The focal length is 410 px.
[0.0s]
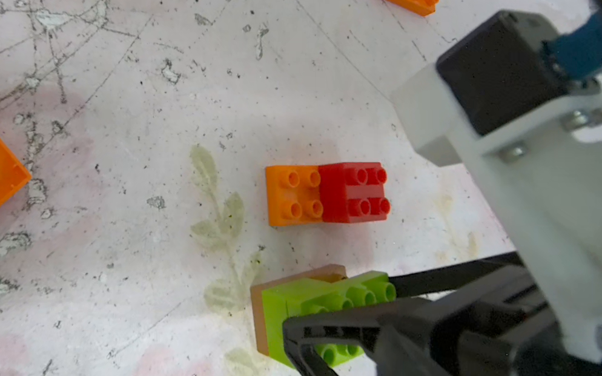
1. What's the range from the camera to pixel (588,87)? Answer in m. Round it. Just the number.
0.15
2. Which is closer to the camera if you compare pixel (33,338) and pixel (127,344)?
pixel (33,338)
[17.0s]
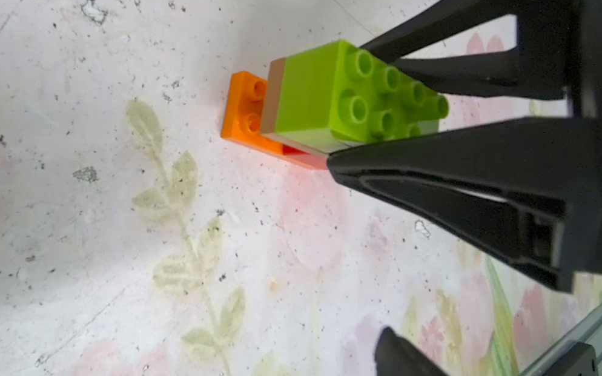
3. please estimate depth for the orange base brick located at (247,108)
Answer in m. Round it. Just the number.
0.19
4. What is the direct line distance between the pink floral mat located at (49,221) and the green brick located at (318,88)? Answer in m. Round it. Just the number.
0.11
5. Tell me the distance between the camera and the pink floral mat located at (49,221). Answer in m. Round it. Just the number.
0.14
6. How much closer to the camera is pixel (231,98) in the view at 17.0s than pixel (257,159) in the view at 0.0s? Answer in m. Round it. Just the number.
0.04
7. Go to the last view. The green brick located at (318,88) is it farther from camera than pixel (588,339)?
nope
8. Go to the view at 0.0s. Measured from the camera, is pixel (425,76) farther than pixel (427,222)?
nope
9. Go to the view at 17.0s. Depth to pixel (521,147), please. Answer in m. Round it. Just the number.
0.13
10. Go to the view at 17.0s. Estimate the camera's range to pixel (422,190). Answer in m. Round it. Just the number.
0.17
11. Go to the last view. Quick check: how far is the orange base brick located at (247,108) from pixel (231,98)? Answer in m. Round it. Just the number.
0.01
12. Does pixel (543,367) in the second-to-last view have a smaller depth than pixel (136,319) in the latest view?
yep
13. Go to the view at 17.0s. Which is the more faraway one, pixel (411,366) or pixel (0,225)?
pixel (0,225)
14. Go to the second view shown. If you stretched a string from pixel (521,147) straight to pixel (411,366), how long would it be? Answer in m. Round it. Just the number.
0.07
